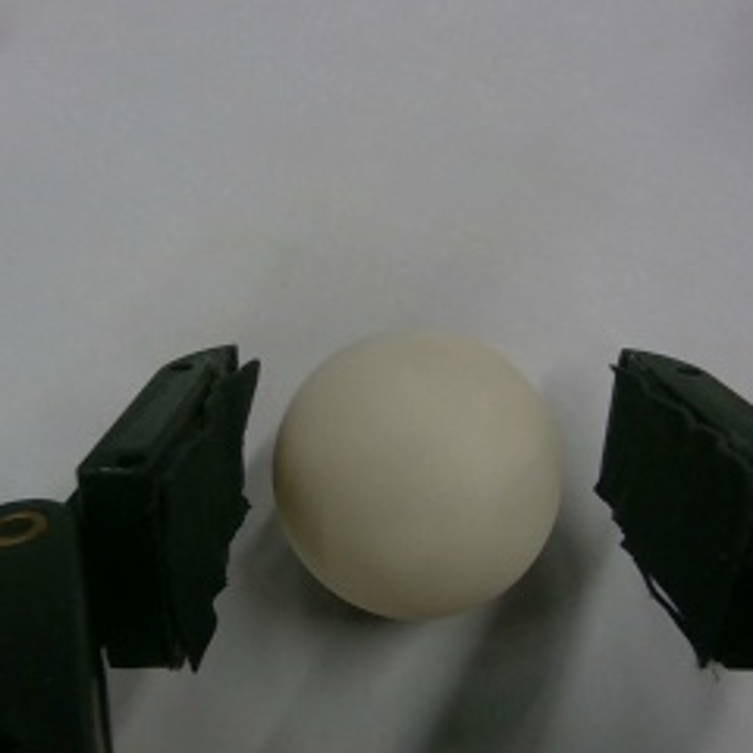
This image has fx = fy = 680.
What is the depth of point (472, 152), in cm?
15.2
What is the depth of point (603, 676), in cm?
10.2
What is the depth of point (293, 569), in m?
0.109
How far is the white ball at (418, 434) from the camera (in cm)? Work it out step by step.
Real size ≈ 3.6 cm
Endpoints: (418, 331), (418, 619)
Apparent size = 619 - 331 = 288 px
Depth = focal length * real size / apparent size = 680 * 3.6 / 288 = 8.5 cm
